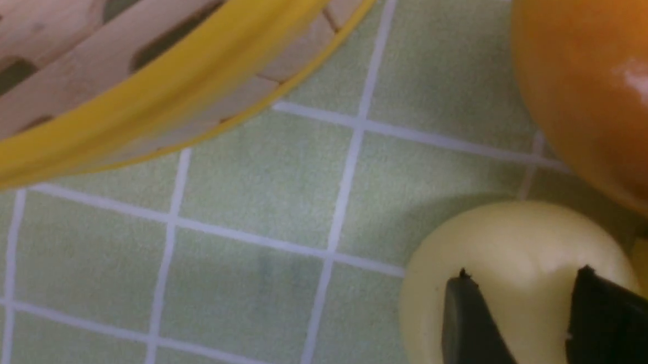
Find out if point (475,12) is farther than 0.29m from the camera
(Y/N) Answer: N
